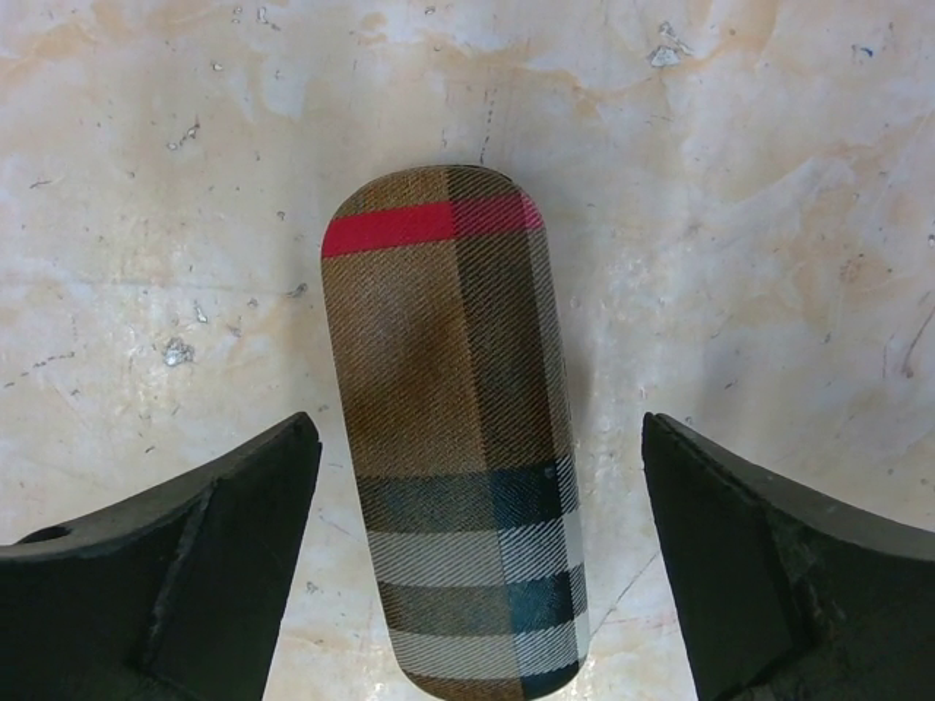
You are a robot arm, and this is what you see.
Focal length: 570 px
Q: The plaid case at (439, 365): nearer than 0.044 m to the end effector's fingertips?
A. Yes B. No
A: A. Yes
